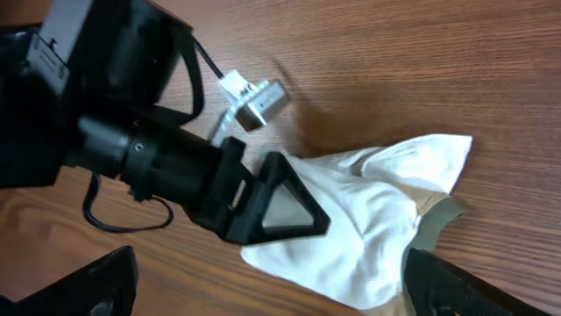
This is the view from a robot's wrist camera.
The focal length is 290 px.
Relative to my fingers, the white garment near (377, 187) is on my right.
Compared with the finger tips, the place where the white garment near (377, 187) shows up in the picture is higher.
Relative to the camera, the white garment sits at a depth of 0.251 meters.
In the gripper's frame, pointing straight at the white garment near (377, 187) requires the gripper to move down.
